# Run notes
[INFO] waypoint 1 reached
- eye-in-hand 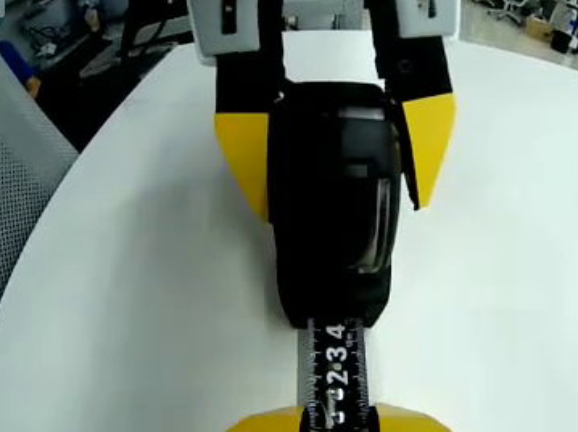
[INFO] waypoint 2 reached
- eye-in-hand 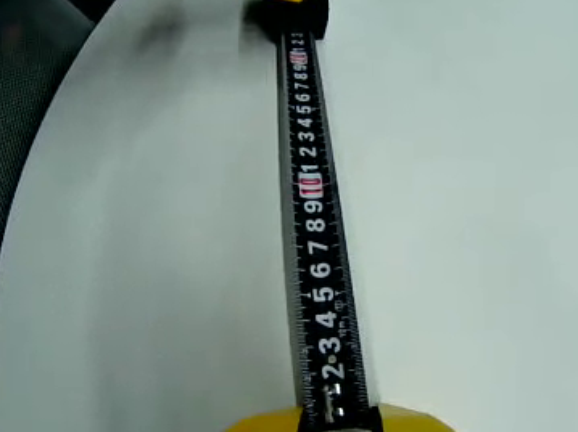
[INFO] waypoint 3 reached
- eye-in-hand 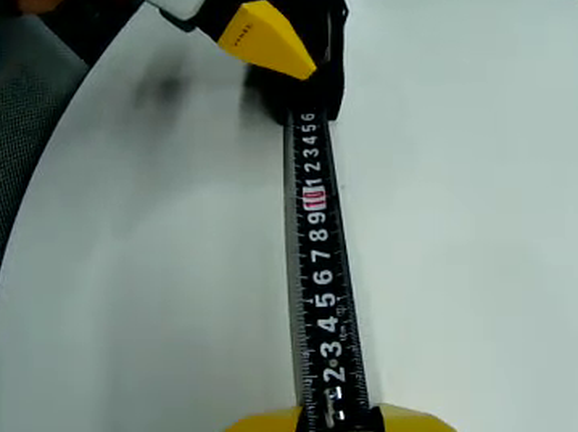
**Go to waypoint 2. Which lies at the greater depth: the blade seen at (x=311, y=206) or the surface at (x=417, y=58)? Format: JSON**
{"estimate": "surface at (x=417, y=58)"}

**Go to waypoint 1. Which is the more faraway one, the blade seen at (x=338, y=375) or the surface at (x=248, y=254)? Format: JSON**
{"estimate": "surface at (x=248, y=254)"}

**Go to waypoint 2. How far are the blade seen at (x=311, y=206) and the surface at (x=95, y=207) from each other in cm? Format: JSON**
{"estimate_cm": 12.9}

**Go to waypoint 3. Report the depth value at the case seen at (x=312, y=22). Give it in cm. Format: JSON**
{"estimate_cm": 15.9}

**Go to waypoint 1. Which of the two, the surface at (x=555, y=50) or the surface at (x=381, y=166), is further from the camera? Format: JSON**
{"estimate": "surface at (x=555, y=50)"}

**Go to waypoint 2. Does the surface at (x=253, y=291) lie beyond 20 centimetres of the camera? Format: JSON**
{"estimate": false}

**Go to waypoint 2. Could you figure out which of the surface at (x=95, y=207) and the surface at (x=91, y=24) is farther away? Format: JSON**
{"estimate": "surface at (x=91, y=24)"}

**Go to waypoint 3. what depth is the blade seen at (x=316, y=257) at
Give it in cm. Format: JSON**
{"estimate_cm": 14.2}

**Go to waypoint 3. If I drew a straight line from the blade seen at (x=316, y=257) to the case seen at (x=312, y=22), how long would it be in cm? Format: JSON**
{"estimate_cm": 12.0}

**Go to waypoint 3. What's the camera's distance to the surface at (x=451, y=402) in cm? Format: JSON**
{"estimate_cm": 11.3}

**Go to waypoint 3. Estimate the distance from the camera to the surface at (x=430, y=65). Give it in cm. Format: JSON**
{"estimate_cm": 23.1}

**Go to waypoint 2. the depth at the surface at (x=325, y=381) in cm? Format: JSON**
{"estimate_cm": 11.0}

